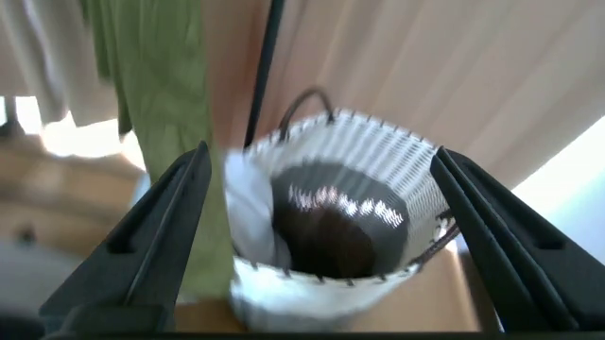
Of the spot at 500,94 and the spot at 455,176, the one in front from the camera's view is the spot at 455,176.
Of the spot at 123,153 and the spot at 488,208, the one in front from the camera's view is the spot at 488,208.
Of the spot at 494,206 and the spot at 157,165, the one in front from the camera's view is the spot at 494,206.
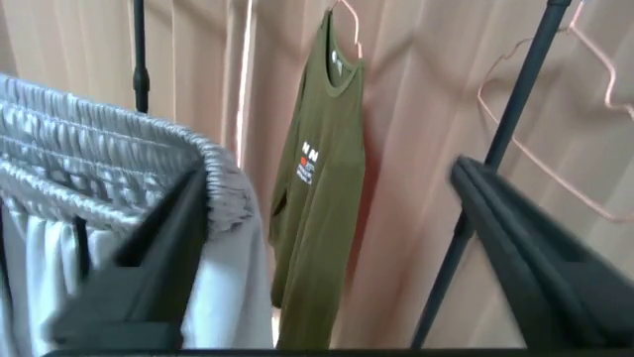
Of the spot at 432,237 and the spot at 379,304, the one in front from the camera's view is the spot at 432,237.
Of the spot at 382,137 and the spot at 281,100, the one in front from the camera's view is the spot at 382,137.
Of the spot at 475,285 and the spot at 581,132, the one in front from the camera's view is the spot at 581,132.
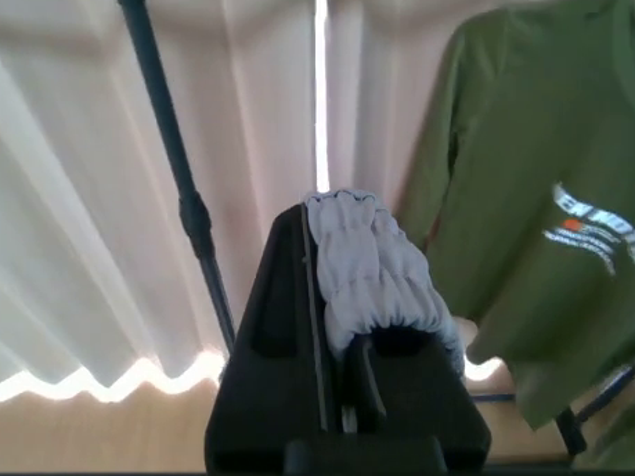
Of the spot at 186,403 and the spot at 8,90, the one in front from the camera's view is the spot at 8,90.
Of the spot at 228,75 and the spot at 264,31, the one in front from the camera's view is the spot at 264,31.
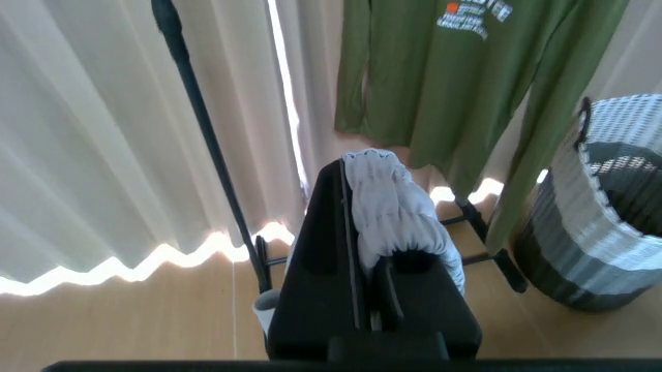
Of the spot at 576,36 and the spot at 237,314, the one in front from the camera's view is the spot at 576,36.
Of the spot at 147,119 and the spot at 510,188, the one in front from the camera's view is the spot at 510,188.
